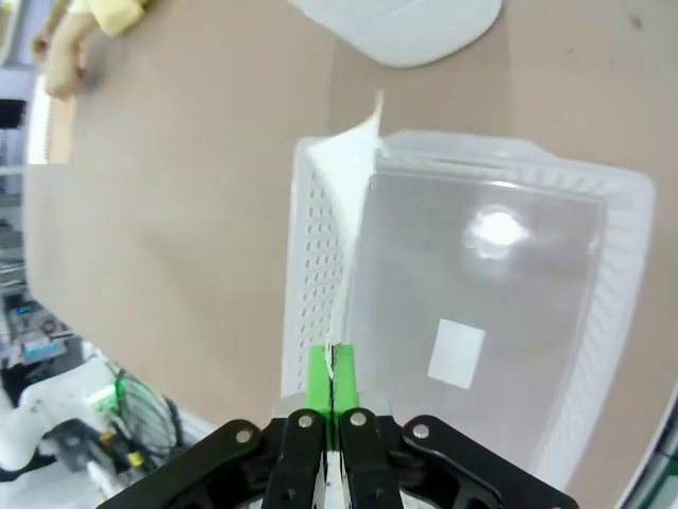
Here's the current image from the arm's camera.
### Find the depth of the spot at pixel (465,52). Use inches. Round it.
about 10 inches

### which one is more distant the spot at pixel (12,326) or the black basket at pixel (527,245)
I don't see the black basket anywhere in the frame.

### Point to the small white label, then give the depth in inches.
(458,353), 11 inches

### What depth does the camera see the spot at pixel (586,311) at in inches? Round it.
about 9 inches

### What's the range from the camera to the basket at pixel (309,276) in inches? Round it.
about 11 inches

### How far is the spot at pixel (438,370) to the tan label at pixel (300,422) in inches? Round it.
I can't see the tan label here.

